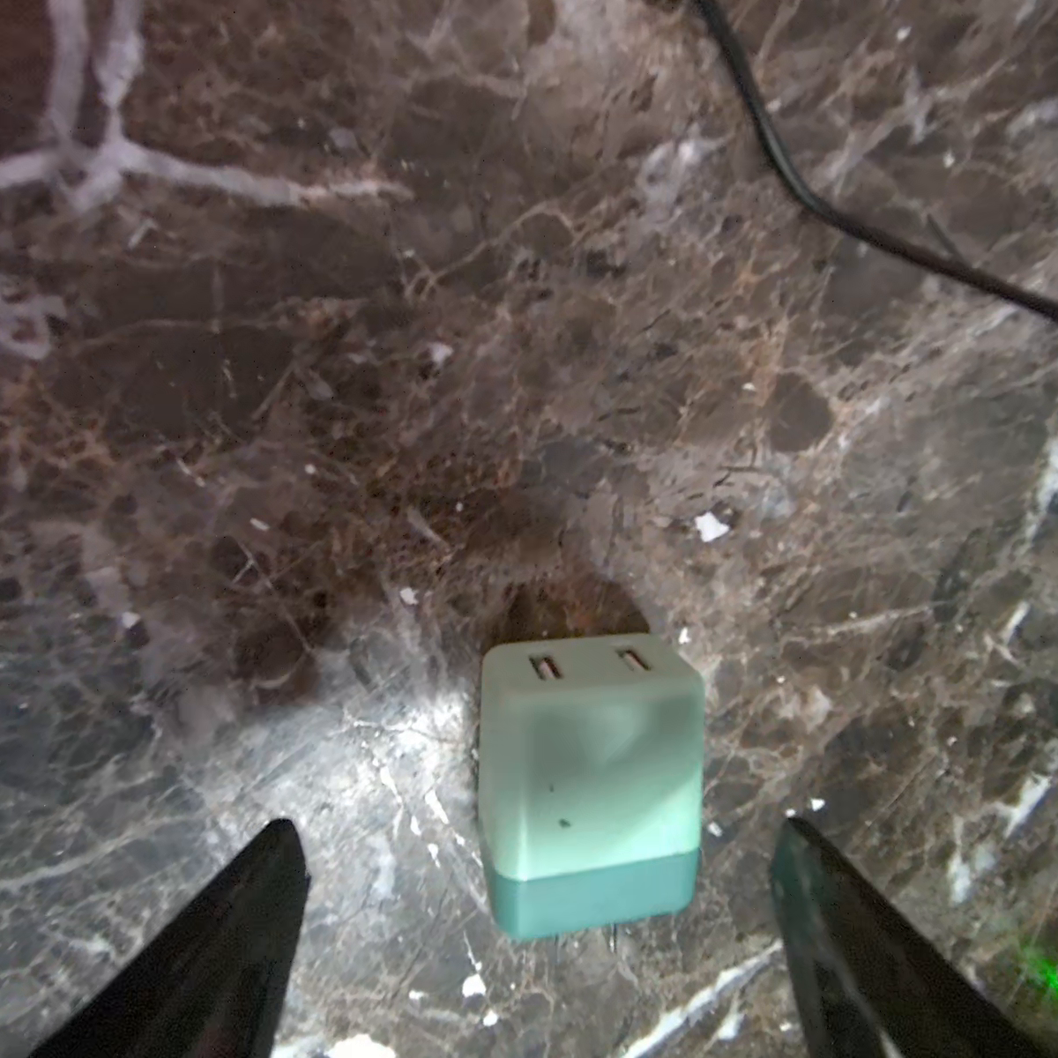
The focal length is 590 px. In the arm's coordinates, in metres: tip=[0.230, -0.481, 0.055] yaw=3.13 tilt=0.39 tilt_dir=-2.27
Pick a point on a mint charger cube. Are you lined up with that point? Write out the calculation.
Mint charger cube: at (591, 769)
Where the gripper would land: (518, 805)
Offset right in the image: about 0.013 m
Offset up in the image: about 0.005 m
Image right, in the arm's axes = (cos(yaw), sin(yaw)) = (cos(3.13), sin(3.13)) = (-1.000, 0.012)
Image up, in the arm's axes = (-sin(yaw), cos(yaw)) = (-0.012, -1.000)
Move = offset right * image right + offset up * image up = 0.013 * (-1.000, 0.012) + 0.005 * (-0.012, -1.000) = (-0.013, -0.005) m
New position = tip + move = (0.230, -0.481) + (-0.013, -0.005) = (0.217, -0.486) m
Length of the move = sqrt((-0.013)^2 + (-0.005)^2) = 0.014 m
Lined up (within 0.02 m)? 0.014 < 0.02, so yes
